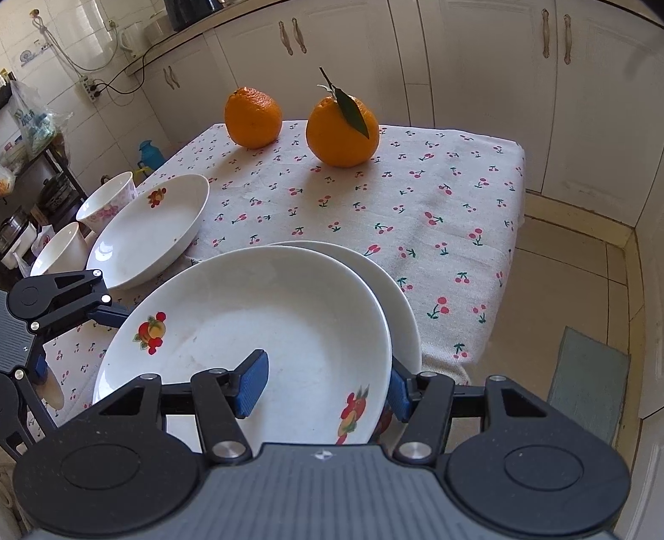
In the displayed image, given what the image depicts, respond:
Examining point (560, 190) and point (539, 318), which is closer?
point (539, 318)

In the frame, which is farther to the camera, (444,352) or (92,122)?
(92,122)

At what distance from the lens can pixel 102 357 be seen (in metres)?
0.239

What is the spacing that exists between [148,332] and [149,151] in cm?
176.2

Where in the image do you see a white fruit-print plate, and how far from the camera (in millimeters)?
(258, 334), 182 millimeters

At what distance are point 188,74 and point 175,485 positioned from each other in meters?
1.705

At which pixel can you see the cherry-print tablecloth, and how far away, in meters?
(419, 198), 0.275 meters

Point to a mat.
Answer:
(588, 376)

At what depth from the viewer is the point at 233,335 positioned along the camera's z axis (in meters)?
0.185

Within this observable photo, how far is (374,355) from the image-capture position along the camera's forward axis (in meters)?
0.130

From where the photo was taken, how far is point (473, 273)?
0.711 ft

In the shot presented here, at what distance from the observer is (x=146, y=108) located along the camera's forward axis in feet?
5.062

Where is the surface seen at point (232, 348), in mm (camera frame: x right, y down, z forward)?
(-60, 47, 181)

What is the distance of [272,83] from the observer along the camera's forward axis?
1092mm

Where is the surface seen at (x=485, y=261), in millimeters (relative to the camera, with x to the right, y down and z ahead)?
(117, -7, 221)

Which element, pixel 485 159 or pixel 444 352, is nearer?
pixel 444 352

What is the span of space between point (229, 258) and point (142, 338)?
78mm

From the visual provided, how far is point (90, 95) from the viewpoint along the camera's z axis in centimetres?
117.7

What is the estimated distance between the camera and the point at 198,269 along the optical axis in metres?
0.193

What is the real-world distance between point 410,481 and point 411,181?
0.293m
